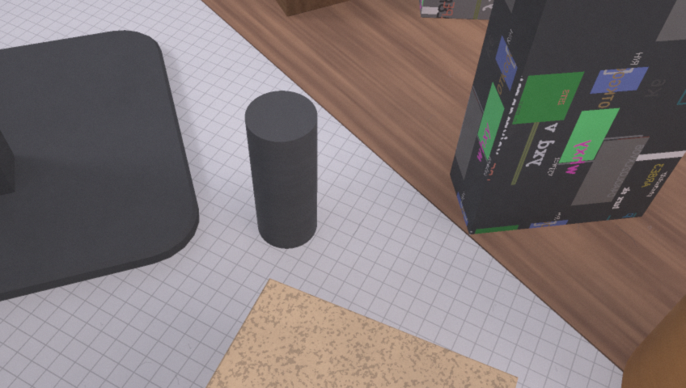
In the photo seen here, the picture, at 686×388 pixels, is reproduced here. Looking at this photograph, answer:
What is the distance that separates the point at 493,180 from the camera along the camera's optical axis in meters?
0.28

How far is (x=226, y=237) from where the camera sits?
0.31 meters

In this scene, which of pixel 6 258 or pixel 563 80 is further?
pixel 6 258

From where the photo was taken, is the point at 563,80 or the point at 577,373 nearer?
the point at 563,80

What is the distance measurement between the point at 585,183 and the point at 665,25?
8.8cm

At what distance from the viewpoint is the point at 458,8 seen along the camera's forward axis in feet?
1.35

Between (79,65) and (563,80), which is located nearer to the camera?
(563,80)

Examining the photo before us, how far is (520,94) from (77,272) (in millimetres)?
203

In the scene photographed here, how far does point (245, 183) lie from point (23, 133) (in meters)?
0.12

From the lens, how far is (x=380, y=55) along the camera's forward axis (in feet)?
1.29

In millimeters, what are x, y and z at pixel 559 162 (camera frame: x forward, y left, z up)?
(276, -93, 14)

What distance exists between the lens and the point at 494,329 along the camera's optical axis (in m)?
0.28

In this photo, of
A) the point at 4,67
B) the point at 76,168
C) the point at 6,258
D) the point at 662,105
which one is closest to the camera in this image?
the point at 662,105

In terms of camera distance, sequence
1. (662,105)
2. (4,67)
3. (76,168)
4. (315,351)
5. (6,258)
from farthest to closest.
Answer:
(4,67) → (76,168) → (6,258) → (662,105) → (315,351)

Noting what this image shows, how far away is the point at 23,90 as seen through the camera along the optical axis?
0.35 meters

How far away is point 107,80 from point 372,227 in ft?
0.57

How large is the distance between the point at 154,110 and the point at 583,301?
0.24 metres

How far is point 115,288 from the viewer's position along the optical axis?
0.29 m

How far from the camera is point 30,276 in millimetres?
280

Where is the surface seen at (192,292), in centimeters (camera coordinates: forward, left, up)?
(28.9, 6.8, -4.4)

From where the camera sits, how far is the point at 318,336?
224 millimetres

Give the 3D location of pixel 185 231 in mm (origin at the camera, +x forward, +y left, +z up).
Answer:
(299, 73, -18)

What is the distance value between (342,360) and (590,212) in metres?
0.16
